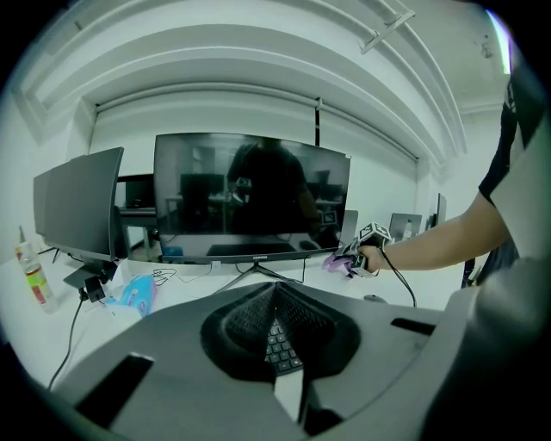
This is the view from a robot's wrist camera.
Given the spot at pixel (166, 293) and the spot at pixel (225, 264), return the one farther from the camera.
spot at pixel (225, 264)

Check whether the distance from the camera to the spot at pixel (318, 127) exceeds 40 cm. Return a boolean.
true

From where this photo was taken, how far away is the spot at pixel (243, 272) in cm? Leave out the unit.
49.2

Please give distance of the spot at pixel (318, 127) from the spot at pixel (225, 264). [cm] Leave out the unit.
106.5

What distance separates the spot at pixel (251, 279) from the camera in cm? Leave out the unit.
45.7

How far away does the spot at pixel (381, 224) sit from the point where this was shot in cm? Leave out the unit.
114.9

